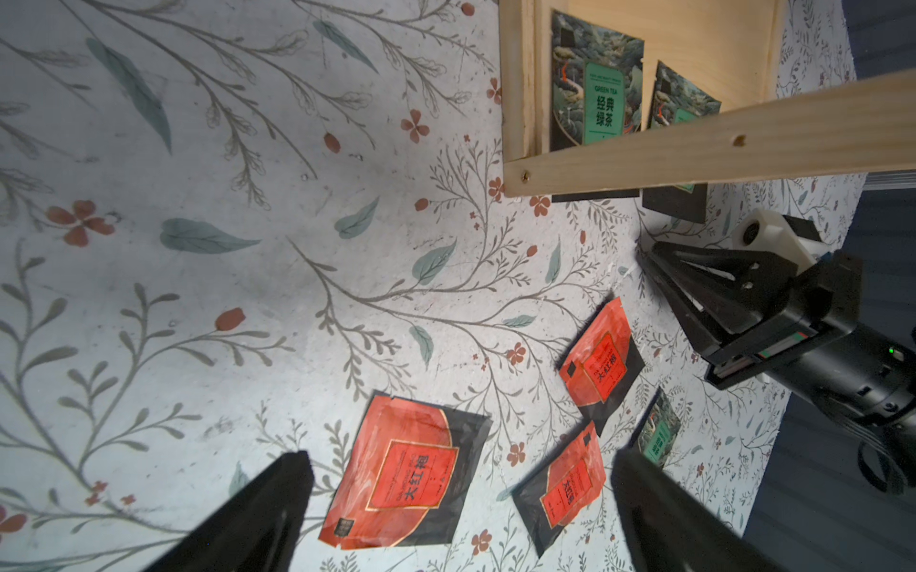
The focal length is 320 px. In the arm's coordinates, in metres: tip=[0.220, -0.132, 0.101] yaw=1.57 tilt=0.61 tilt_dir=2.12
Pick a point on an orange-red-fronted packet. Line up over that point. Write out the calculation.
Orange-red-fronted packet: pixel (399, 499)
Spot straight below the gripper: (371, 363)
Error right in the image ≈ 0.012 m
Error up in the image ≈ -0.080 m
Image right, in the arm's axes = (cos(yaw), sin(yaw)) = (cos(1.57), sin(1.57)) = (0.001, 1.000)
Image up, in the arm's axes = (-sin(yaw), cos(yaw)) = (-1.000, 0.001)
Move = error right × image right + error up × image up = 0.012 × (0.001, 1.000) + (-0.080) × (-1.000, 0.001) = (0.080, 0.012) m
New position = tip + move = (0.220, -0.132) + (0.080, 0.012) = (0.300, -0.120) m
Distance to move = √(0.080² + 0.012²) = 0.081 m
Lined up before moving (within 0.02 m)? 0.081 ≥ 0.02, so no
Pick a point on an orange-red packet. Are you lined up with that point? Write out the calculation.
Orange-red packet: pixel (602, 364)
Spot straight below the gripper: (371, 363)
Error right in the image ≈ 0.184 m
Error up in the image ≈ -0.037 m
Image right, in the arm's axes = (cos(yaw), sin(yaw)) = (cos(1.57), sin(1.57)) = (0.001, 1.000)
Image up, in the arm's axes = (-sin(yaw), cos(yaw)) = (-1.000, 0.001)
Move = error right × image right + error up × image up = 0.184 × (0.001, 1.000) + (-0.037) × (-1.000, 0.001) = (0.037, 0.184) m
New position = tip + move = (0.220, -0.132) + (0.037, 0.184) = (0.257, 0.052) m
Distance to move = √(0.037² + 0.184²) = 0.188 m
Lined up (within 0.02 m)? 0.188 ≥ 0.02, so no
